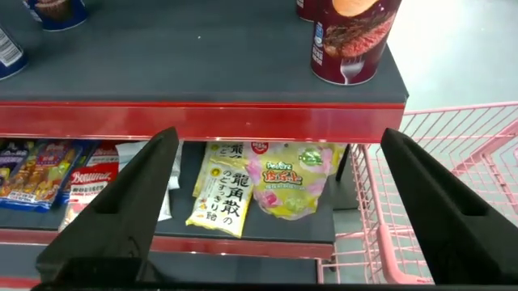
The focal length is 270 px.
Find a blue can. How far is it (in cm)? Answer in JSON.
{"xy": [60, 14], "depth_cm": 35.0}
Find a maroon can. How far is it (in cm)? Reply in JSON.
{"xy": [353, 21], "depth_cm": 20.7}
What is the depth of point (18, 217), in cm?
65.0
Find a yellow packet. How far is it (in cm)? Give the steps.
Location: (220, 209)
Edge pixels: (213, 229), (230, 165)
Span in the image = √((230 - 213)² + (229 - 165)²) = 66 px
Real span ≈ 15.9 cm
Distance from the camera = focal length · real span / span in the image = 270 · 15.9 / 66 = 65.0 cm
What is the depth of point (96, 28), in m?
0.365
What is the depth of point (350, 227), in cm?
108.9
